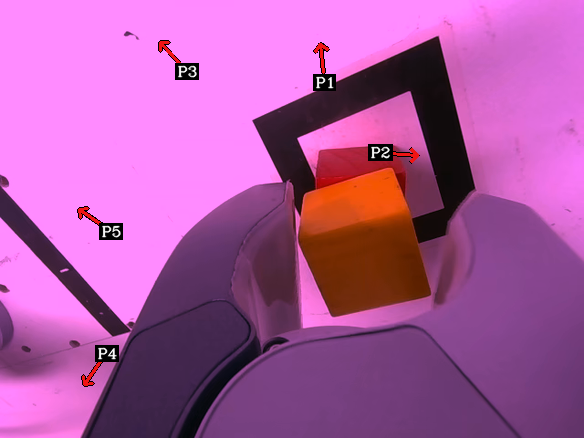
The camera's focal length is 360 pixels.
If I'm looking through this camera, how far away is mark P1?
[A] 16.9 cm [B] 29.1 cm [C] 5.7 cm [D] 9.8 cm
A
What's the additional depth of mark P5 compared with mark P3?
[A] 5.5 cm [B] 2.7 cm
A
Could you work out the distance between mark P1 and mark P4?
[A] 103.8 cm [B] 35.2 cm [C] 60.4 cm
B
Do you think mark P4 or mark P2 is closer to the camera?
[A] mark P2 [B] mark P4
A
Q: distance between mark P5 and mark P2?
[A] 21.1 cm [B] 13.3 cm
A
